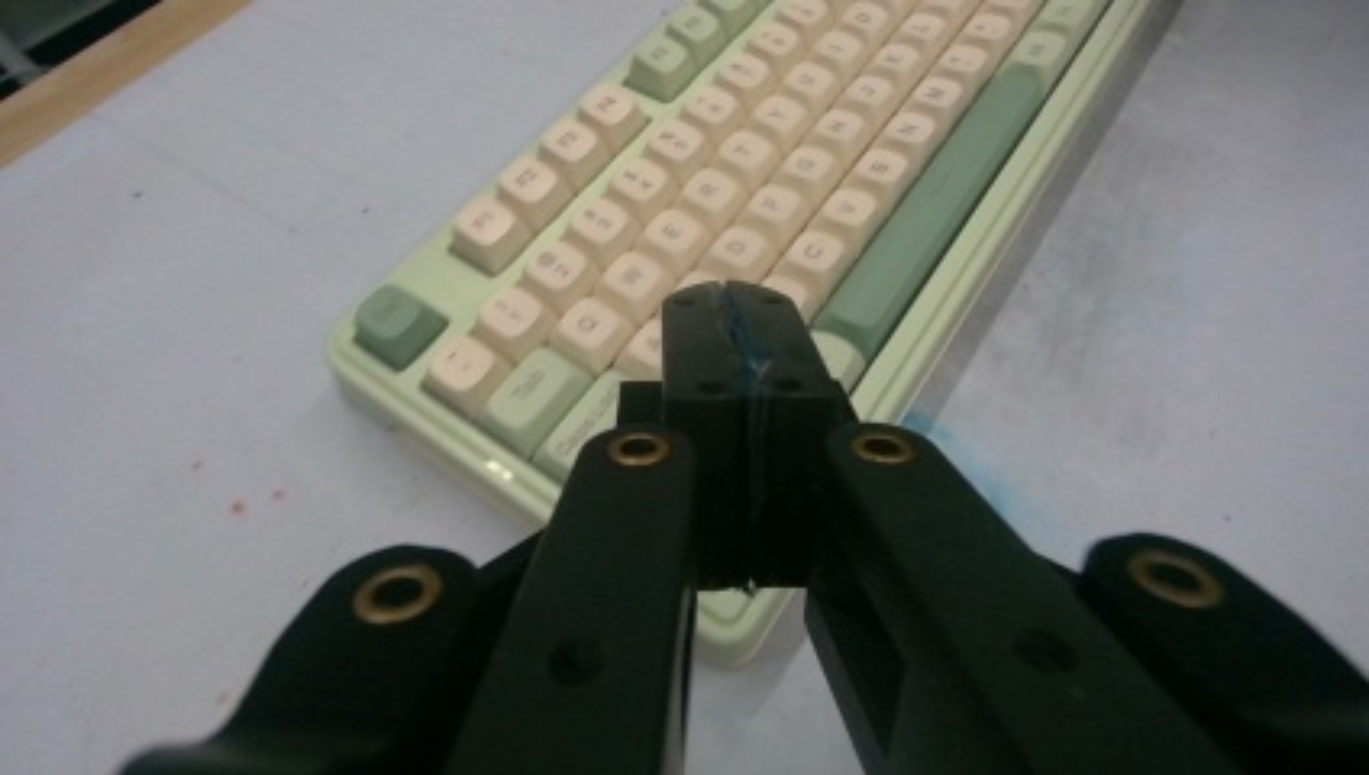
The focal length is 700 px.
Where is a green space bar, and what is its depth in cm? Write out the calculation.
Location: (863, 314)
Edges: (911, 189), (961, 224)
Size in the image = sqrt((961 - 911)^2 + (224 - 189)^2) = 61 px
True size ≈ 1.7 cm
Depth = focal length * true size / size in the image = 700 * 1.7 / 61 = 19.5 cm
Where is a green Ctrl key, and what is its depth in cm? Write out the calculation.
Location: (395, 321)
Edges: (369, 298), (422, 351)
Size in the image = sqrt((422 - 369)^2 + (351 - 298)^2) = 75 px
True size ≈ 2.0 cm
Depth = focal length * true size / size in the image = 700 * 2.0 / 75 = 18.7 cm
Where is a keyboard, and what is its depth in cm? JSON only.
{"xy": [812, 150], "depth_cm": 21.1}
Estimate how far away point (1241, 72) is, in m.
0.250
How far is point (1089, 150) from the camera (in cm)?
23.9
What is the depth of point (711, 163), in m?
0.213
